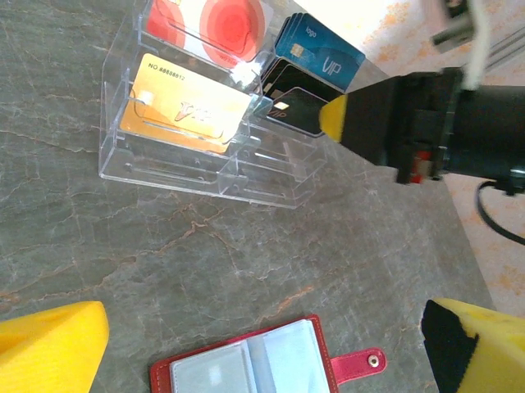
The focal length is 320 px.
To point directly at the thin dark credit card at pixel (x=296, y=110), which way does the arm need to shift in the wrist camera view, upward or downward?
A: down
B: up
B
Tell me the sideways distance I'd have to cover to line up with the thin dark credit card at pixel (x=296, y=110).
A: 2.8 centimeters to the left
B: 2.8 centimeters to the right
B
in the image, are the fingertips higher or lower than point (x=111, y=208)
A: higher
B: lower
B
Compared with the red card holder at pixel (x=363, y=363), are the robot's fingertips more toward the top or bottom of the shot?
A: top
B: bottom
A
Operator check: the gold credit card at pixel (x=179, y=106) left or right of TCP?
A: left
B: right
A
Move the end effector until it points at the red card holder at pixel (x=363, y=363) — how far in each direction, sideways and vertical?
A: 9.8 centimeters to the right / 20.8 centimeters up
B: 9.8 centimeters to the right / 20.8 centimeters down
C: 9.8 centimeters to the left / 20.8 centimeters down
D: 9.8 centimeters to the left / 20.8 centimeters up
B
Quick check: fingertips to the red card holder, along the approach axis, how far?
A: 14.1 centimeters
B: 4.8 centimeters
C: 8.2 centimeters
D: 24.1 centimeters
A
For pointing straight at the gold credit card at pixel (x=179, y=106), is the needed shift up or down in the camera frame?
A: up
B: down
A
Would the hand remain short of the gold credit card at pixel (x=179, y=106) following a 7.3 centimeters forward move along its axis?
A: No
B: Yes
B
